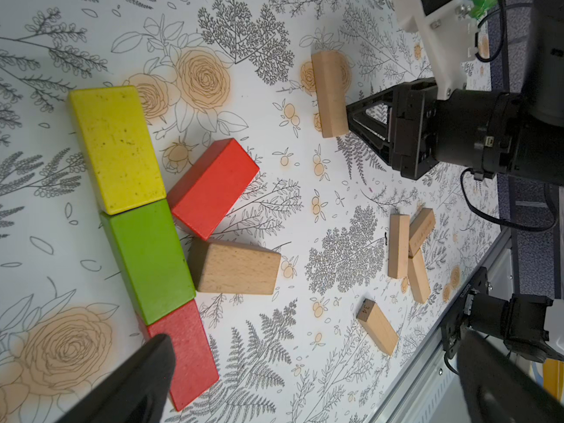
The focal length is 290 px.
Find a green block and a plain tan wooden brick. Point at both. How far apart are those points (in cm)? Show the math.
Green block: at (140, 231), depth ≈ 15.8 cm
Plain tan wooden brick: at (230, 267), depth ≈ 19.5 cm
Offset in the image plane ≈ 4.8 cm
Depth offset = 19.5 - 15.8 = 3.7 cm
Straight-line distance = sqrt(offset in the image plane^2 + depth offset^2) = sqrt(4.8^2 + 3.7^2) = 6.1 cm
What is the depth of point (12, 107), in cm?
14.5
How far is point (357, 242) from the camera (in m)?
0.33
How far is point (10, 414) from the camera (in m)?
0.15
